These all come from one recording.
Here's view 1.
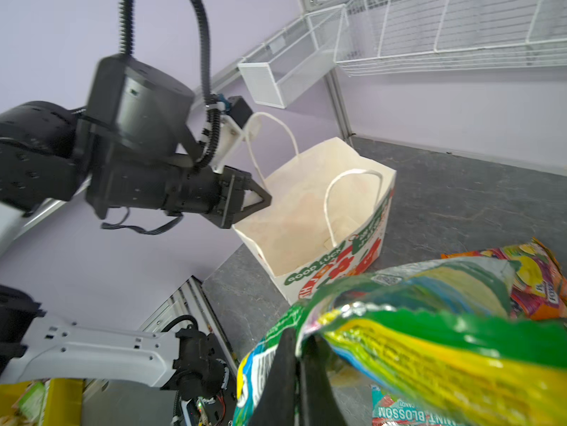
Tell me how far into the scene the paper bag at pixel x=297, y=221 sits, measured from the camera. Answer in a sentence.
I'd estimate 41.1 cm.
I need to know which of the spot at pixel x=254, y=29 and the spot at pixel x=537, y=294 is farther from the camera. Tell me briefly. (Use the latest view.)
Probably the spot at pixel x=254, y=29.
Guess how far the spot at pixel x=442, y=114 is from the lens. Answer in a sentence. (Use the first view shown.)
I'd say 59.7 cm.
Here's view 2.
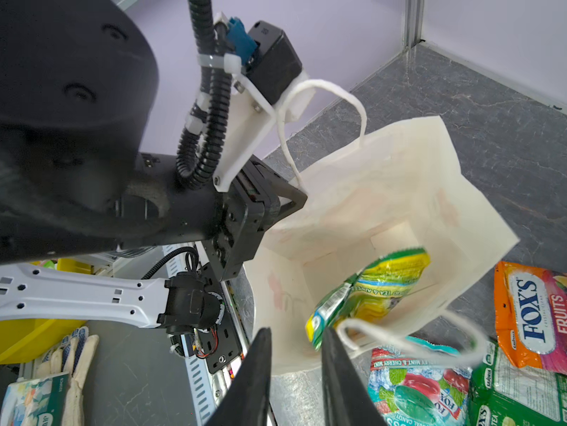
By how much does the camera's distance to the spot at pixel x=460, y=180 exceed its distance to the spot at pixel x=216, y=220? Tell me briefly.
About 4.0 cm further away.
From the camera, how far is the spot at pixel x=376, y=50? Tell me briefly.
Depth: 61.9 cm.
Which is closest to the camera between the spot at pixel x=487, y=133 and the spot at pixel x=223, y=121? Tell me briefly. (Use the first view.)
Should be the spot at pixel x=223, y=121.
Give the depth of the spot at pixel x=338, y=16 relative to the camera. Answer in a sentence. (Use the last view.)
It's about 51.8 cm away.
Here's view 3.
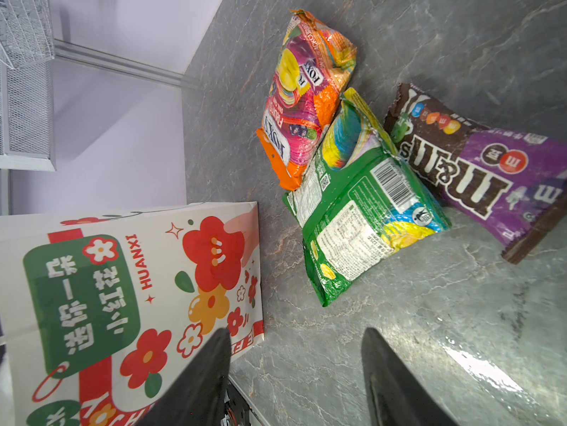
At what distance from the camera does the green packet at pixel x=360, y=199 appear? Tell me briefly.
Around 17.4 cm.
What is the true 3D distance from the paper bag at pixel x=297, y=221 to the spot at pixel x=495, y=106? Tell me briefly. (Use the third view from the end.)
roughly 50.9 cm
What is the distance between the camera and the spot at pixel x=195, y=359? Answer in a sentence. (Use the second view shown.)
The camera is 48.9 cm from the spot at pixel x=195, y=359.
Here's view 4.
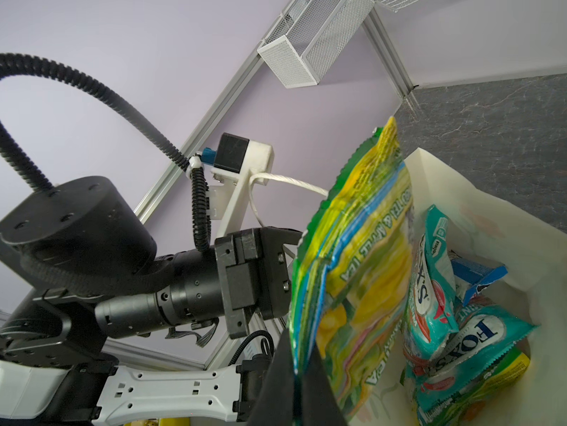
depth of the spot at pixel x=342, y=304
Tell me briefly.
Estimated at 8.8 cm.
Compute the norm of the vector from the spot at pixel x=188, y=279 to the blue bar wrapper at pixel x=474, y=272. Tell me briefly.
Roughly 32.3 cm.
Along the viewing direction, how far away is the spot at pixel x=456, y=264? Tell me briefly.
Looks like 30.8 cm.
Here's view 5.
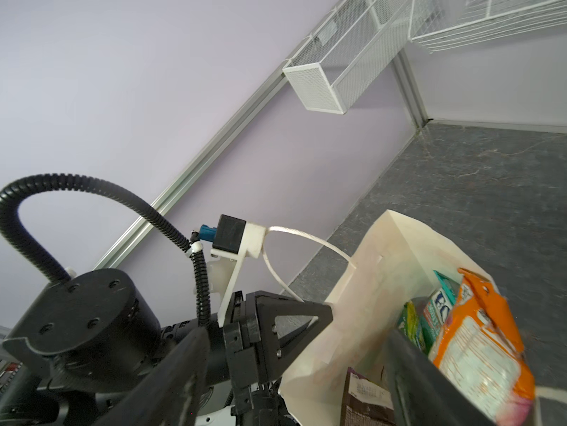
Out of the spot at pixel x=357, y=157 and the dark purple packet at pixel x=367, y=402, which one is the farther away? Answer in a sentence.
The spot at pixel x=357, y=157 is further.
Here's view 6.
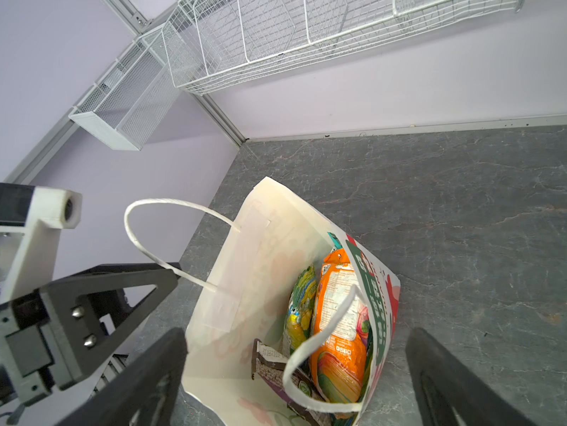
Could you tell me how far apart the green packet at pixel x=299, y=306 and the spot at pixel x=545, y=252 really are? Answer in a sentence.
My estimate is 35.4 cm.
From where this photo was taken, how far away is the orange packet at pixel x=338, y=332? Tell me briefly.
Approximately 24.2 cm.
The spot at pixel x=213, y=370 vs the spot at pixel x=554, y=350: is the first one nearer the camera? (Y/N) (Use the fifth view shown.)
Y
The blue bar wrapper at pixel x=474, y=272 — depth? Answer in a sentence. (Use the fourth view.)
I'd say 28.4 cm.
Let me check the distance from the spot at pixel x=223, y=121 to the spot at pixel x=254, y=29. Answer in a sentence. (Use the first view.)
That's roughly 47.4 cm.
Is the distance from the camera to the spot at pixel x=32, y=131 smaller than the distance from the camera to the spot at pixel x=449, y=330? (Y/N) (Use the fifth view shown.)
N
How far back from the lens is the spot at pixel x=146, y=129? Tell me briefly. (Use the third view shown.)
Around 72.9 cm.
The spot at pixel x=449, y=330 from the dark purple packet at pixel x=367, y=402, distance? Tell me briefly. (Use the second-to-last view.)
Roughly 12.6 cm in a straight line.
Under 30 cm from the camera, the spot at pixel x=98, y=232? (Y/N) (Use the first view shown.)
N
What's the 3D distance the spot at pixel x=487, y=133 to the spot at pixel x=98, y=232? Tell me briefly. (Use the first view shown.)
Looks like 94.8 cm.
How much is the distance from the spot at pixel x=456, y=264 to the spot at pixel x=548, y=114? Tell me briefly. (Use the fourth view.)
~33.1 cm
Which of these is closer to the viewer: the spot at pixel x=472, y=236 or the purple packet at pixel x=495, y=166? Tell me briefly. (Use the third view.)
The purple packet at pixel x=495, y=166.
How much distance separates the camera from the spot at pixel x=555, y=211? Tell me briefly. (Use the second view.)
About 35.5 cm.
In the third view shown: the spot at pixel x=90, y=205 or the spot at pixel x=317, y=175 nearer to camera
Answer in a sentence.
The spot at pixel x=317, y=175 sits closer.
